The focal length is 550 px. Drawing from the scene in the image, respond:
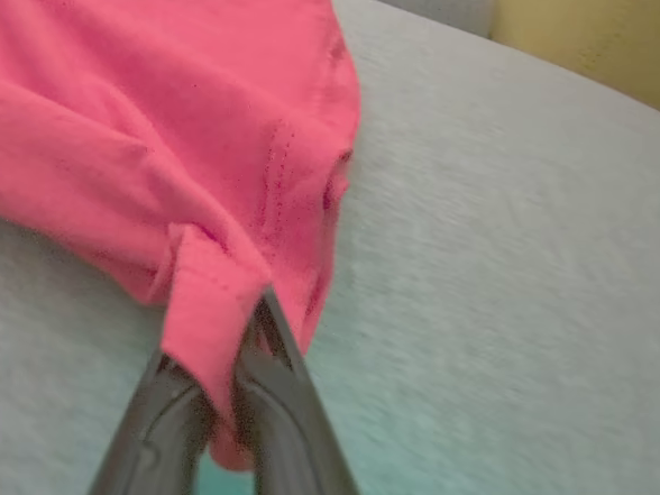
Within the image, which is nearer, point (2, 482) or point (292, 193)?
point (2, 482)

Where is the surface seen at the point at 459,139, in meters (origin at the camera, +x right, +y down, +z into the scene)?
(0.050, -0.042, 0.231)

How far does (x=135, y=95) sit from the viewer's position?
0.493ft

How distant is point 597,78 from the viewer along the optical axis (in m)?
0.48

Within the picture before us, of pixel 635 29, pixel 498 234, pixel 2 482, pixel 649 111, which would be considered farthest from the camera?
pixel 635 29

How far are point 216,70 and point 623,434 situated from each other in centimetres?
15.0

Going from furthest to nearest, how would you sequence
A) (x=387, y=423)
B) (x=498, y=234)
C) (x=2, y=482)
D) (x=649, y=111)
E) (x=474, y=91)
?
(x=649, y=111)
(x=474, y=91)
(x=498, y=234)
(x=387, y=423)
(x=2, y=482)

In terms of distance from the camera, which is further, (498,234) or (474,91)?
(474,91)

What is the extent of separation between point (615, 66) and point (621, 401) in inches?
14.76

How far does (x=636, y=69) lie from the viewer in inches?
18.56

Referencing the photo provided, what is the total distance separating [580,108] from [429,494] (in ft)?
0.82

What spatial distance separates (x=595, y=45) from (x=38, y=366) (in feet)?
1.58

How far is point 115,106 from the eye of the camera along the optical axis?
0.456 ft

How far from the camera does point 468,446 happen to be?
0.14 metres

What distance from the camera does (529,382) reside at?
0.534 ft

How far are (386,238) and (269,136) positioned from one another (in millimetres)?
50

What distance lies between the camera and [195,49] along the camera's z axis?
0.562 feet

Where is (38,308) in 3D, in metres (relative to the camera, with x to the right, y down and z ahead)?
(-0.061, 0.013, 0.107)

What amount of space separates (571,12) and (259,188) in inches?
16.59

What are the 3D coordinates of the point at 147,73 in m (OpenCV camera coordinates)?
(-0.052, -0.050, 0.151)

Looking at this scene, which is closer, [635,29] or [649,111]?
[649,111]

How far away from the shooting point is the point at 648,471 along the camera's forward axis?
0.16 meters

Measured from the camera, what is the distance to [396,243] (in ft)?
0.57
